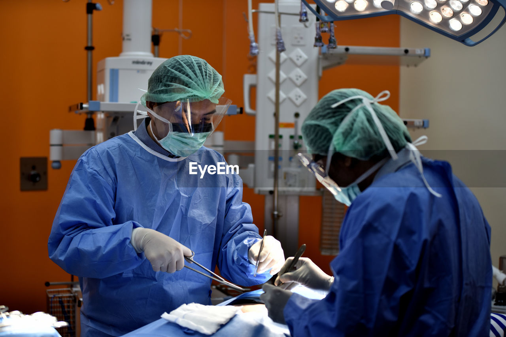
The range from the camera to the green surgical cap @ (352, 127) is 1.7m.
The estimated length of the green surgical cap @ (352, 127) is 0.2m.
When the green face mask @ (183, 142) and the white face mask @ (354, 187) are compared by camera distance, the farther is the green face mask.
